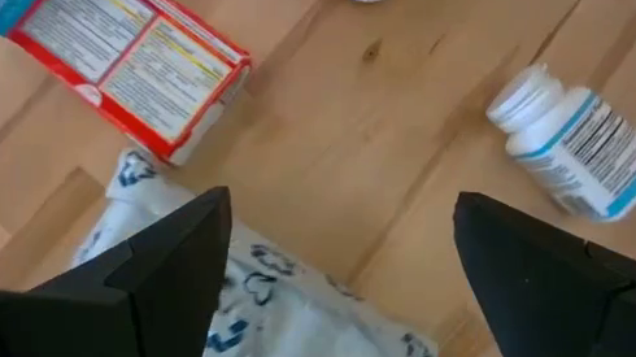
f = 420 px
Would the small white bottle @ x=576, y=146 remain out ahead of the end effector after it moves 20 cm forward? No
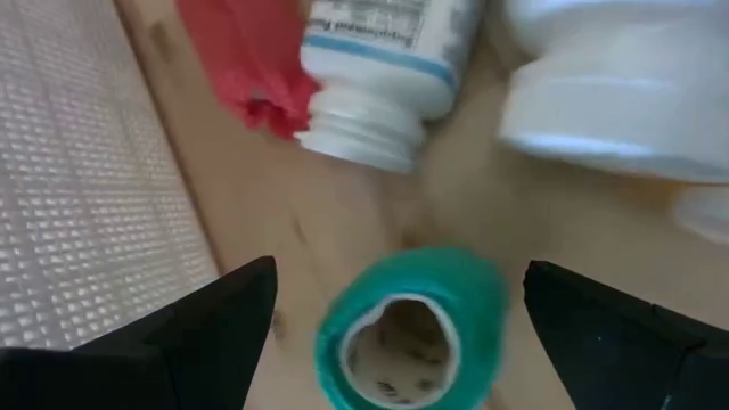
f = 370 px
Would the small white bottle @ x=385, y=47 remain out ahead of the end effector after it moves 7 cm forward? No
